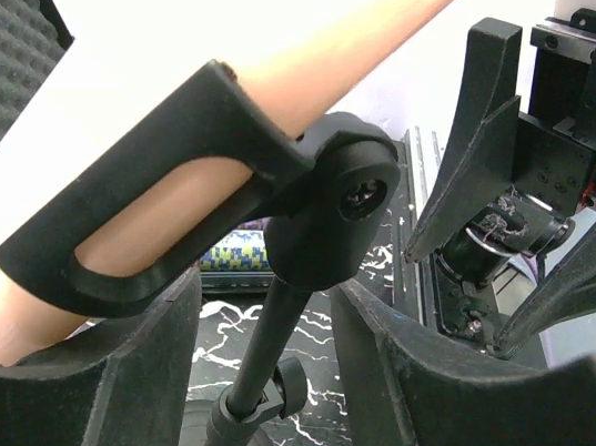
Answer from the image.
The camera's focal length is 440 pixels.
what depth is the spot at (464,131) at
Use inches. About 8.6 inches.
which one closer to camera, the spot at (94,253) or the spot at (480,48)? The spot at (94,253).
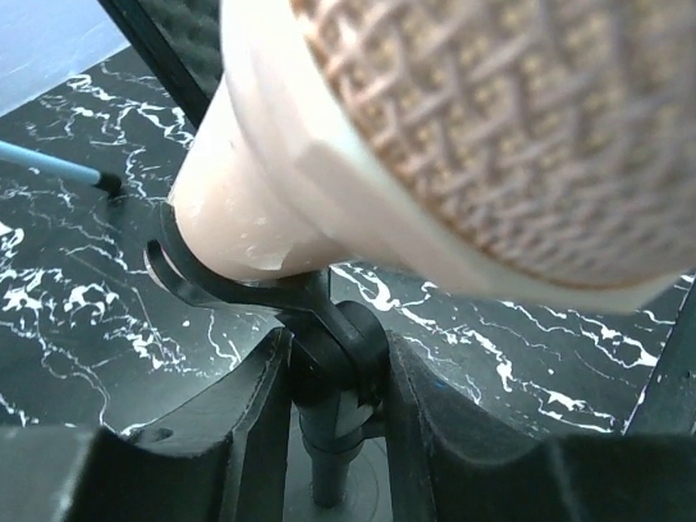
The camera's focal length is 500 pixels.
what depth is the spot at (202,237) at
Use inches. About 3.8 inches.
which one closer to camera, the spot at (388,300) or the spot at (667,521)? The spot at (667,521).
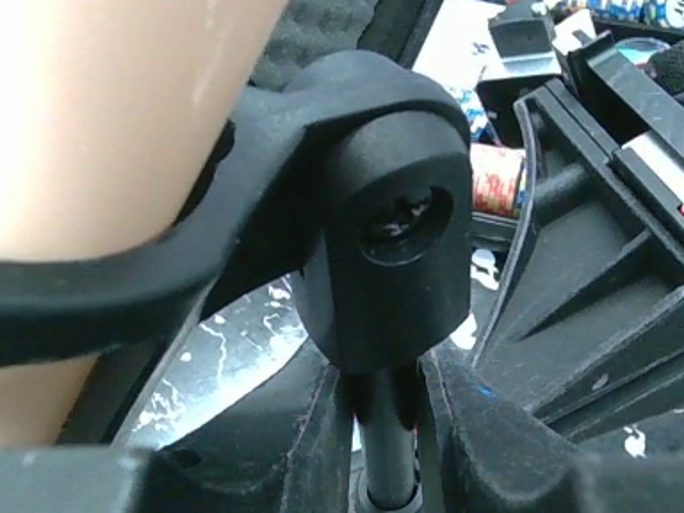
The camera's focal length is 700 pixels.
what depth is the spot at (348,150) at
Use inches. About 2.9 inches.
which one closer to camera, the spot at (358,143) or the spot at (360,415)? The spot at (358,143).
